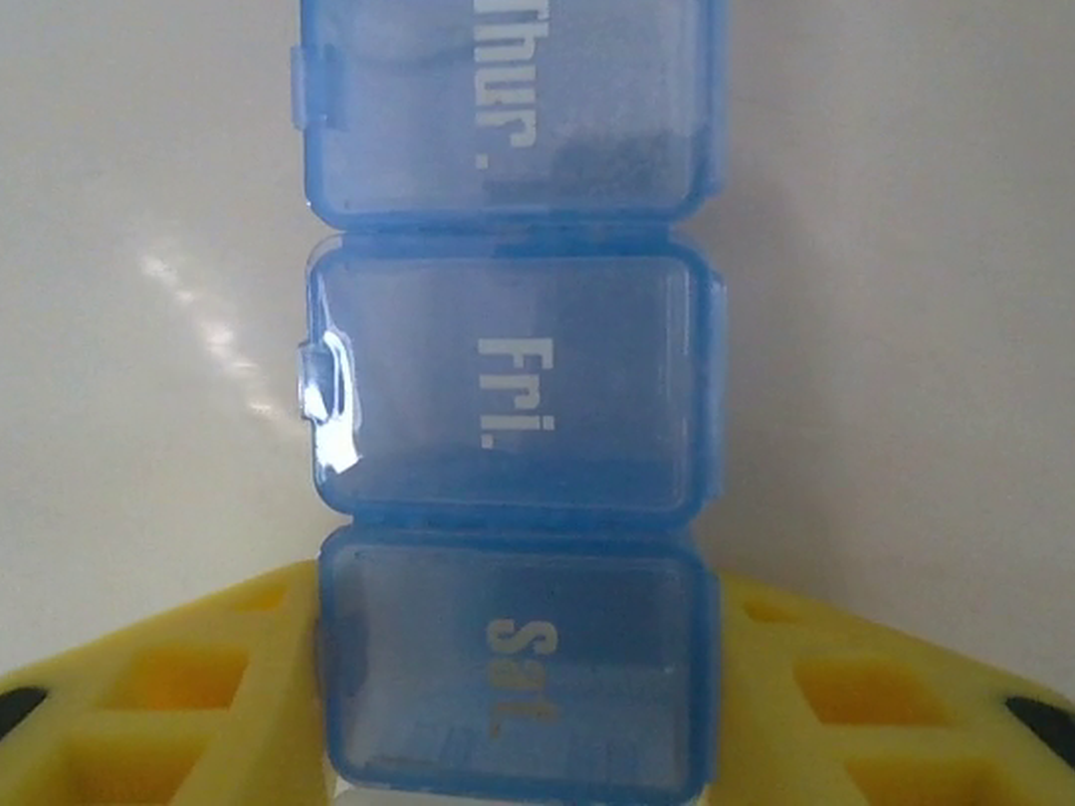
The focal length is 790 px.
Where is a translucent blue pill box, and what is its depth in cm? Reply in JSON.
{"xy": [498, 68], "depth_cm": 7.4}
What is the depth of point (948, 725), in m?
0.06
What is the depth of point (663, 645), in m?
0.07
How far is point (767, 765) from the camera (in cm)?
6.1
